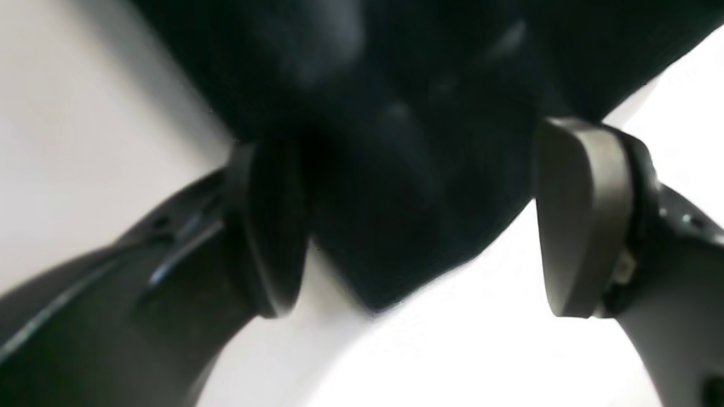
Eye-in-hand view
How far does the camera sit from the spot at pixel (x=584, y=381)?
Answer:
Approximately 17.7 cm
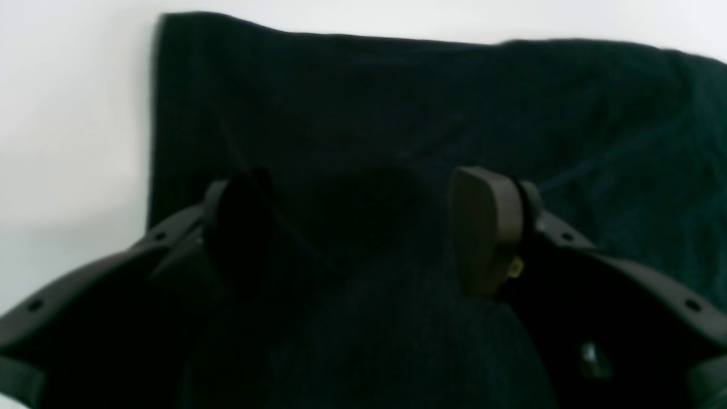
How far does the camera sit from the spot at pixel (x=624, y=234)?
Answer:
Approximately 13.5 cm
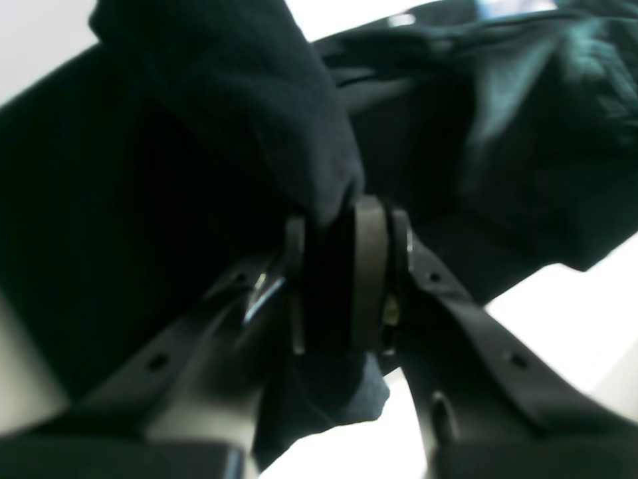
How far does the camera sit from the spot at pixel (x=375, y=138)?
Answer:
Approximately 18.5 cm
